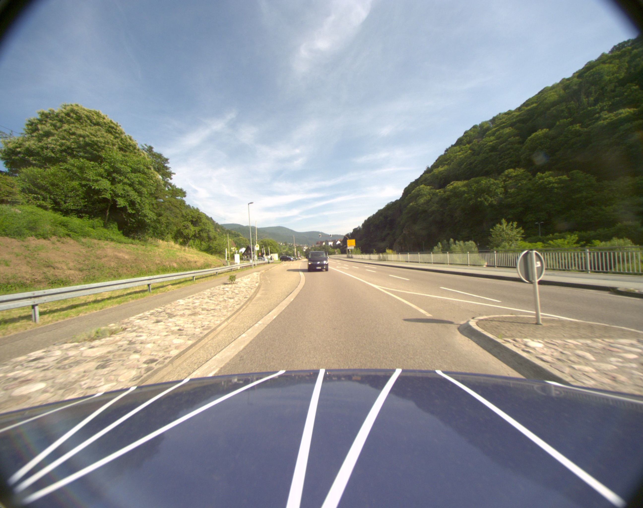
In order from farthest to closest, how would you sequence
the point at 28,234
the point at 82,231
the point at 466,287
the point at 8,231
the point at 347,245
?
the point at 347,245 → the point at 82,231 → the point at 28,234 → the point at 8,231 → the point at 466,287

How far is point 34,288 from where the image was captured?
13.8m

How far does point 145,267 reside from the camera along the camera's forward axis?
23335 mm

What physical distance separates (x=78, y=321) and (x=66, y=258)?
16.9m

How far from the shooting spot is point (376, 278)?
47.2 feet

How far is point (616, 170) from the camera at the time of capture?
75415 mm

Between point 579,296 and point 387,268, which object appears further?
point 387,268

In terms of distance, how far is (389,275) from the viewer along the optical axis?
656 inches

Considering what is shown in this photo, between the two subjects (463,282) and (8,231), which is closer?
(463,282)

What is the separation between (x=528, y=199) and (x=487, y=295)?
326ft

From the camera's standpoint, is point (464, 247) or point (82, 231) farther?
point (464, 247)

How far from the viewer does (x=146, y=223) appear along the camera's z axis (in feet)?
104

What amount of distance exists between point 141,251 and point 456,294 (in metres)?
30.5

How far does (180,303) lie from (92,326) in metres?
2.55

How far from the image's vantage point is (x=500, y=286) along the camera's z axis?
10.1 metres

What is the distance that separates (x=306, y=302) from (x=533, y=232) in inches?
4098

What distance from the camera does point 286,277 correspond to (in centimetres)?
1689

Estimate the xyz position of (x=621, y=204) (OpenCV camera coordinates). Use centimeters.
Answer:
(8425, -1470, 6376)

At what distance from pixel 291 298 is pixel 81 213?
31.7m

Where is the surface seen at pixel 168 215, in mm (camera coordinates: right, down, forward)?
(-22382, -5954, 32643)

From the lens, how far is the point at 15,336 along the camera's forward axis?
4900mm

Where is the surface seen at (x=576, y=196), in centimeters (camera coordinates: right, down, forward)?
(8034, -1888, 7163)

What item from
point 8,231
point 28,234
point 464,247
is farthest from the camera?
point 464,247
